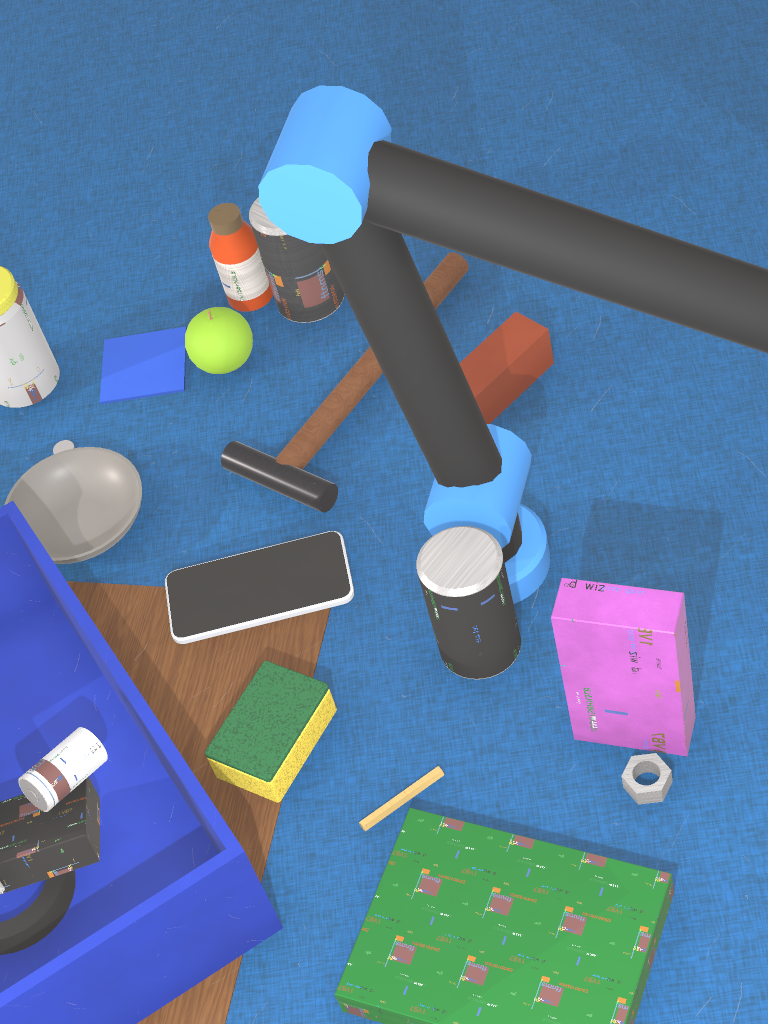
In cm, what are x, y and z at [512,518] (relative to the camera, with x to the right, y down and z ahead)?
(9.9, 0.5, 143.6)

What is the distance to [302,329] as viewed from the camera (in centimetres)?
175.5

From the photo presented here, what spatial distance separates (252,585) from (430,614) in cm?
19.6

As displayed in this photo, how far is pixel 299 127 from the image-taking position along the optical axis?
3.936 feet

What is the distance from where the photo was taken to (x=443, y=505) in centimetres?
142.9

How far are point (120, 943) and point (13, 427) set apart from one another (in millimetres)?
628

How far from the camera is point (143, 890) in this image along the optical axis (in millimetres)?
1409

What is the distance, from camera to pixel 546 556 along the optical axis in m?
1.51

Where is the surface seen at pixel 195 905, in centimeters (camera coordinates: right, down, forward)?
(-13.1, 27.3, 128.9)

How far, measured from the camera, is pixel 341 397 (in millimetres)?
1659

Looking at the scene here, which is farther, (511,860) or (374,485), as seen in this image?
(374,485)

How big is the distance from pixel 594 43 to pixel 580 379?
469mm

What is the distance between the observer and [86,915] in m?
1.40

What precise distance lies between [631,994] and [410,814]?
0.21m

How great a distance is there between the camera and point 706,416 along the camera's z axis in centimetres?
160.2

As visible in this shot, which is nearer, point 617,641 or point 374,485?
point 617,641

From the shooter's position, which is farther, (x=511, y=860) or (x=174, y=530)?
(x=174, y=530)
